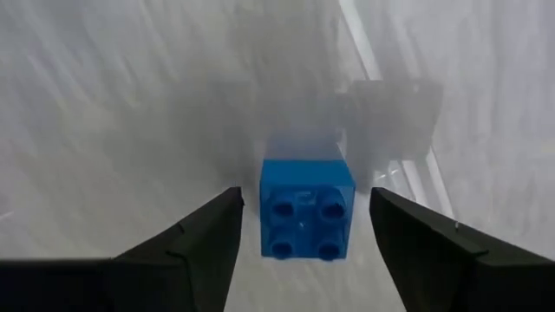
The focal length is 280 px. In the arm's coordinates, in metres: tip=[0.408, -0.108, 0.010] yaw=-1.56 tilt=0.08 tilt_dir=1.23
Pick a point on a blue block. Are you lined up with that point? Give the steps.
Blue block: pixel (305, 208)
Where the gripper would land: (306, 205)
Gap right in the picture: about -0.001 m
Gap up in the picture: about 0.005 m
Picture right, in the arm's axes = (cos(yaw), sin(yaw)) = (cos(-1.56), sin(-1.56)) = (0.011, -1.000)
Picture up, in the arm's axes = (-sin(yaw), cos(yaw)) = (1.000, 0.011)
Move = gap right * picture right + gap up * picture up = -0.001 * (0.011, -1.000) + 0.005 * (1.000, 0.011) = (0.005, 0.001) m
New position = tip + move = (0.408, -0.108) + (0.005, 0.001) = (0.413, -0.107) m
Length of the move = sqrt(0.005^2 + 0.001^2) = 0.005 m
Lined up (within 0.02 m)? 0.005 < 0.02, so yes
